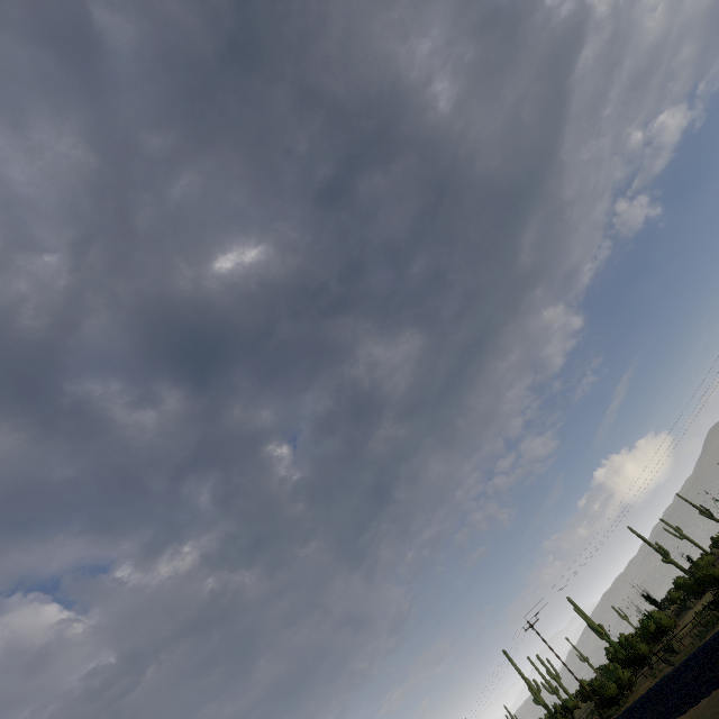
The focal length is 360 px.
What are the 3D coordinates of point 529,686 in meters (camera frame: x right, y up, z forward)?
(25.97, -49.96, 54.84)

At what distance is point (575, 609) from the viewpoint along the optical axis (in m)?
48.8

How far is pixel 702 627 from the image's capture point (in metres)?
25.0

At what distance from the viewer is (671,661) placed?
80.1 feet

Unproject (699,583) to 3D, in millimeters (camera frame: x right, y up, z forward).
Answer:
(33884, -22346, 35844)

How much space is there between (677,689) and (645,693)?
8449mm

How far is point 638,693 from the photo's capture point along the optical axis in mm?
27250

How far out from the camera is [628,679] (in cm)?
2958

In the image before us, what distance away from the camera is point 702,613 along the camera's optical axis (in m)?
27.3

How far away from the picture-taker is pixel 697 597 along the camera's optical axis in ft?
116

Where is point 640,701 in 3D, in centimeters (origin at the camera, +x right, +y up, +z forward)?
(1917, -2330, 2448)

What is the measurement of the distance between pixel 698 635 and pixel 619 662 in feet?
78.1

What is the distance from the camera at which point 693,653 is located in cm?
2241
